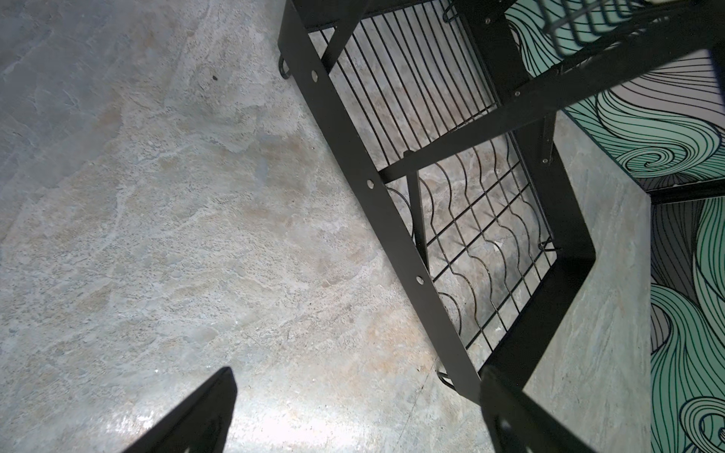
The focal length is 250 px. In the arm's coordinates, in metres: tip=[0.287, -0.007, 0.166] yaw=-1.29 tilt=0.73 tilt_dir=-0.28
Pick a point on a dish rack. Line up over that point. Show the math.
Dish rack: at (434, 115)
Where the gripper would land: (285, 310)
Error right in the image ≈ 0.176 m
Error up in the image ≈ 0.217 m
Image right, in the arm's axes = (cos(yaw), sin(yaw)) = (cos(-1.29), sin(-1.29)) = (0.277, -0.961)
Image up, in the arm's axes = (-sin(yaw), cos(yaw)) = (0.961, 0.277)
Move = error right × image right + error up × image up = 0.176 × (0.277, -0.961) + 0.217 × (0.961, 0.277) = (0.257, -0.109) m
Target = tip + move = (0.287, -0.007) + (0.257, -0.109) = (0.544, -0.116) m
Distance to move = √(0.257² + (-0.109)²) = 0.279 m
Lined up to begin with (within 0.02 m)? 0.279 ≥ 0.02, so no
